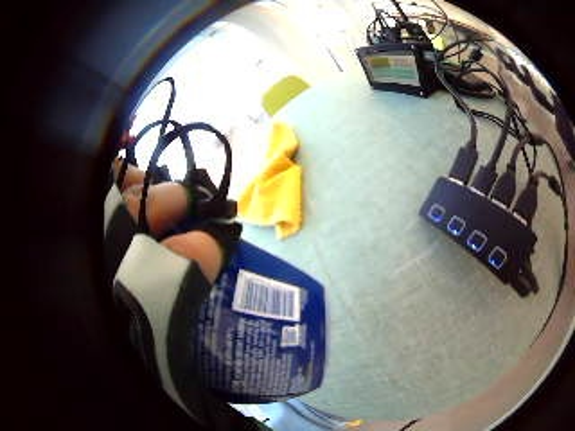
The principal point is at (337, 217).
Pixel column 347, row 264 appears at a camera distance of 13.9 centimetres.
Pixel column 239, row 189 appears at a camera distance of 36.7 centimetres.
Pixel column 423, row 241 appears at a camera distance of 10.9 centimetres.
Pixel column 279, row 187 appears at a camera distance of 21.0 centimetres.
Pixel column 415, row 185 appears at a camera distance of 12.6 centimetres.
Pixel column 378, row 124 appears at a camera distance of 17.4 centimetres.
The vector from pixel column 378, row 124 to pixel column 279, row 187 has a length of 17.1 centimetres.
